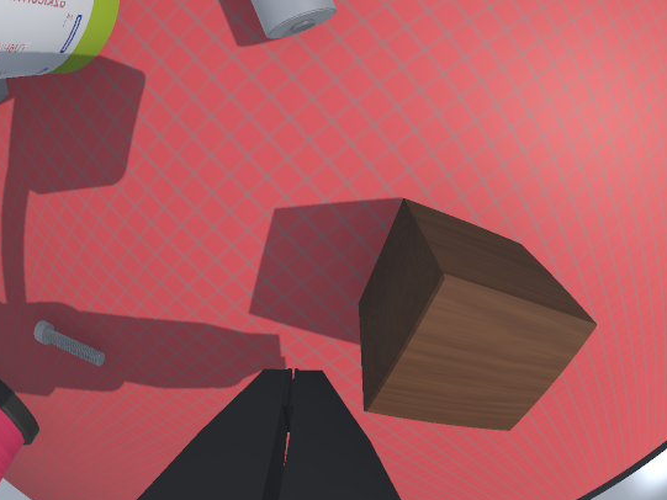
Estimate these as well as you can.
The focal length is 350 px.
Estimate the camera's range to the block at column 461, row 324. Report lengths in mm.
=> 70 mm
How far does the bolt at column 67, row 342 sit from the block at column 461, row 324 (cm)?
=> 18.9 cm
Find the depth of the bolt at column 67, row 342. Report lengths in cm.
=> 14.2 cm
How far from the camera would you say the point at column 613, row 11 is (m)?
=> 0.076 m
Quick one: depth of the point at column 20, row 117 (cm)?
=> 10.0 cm
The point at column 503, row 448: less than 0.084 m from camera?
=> no
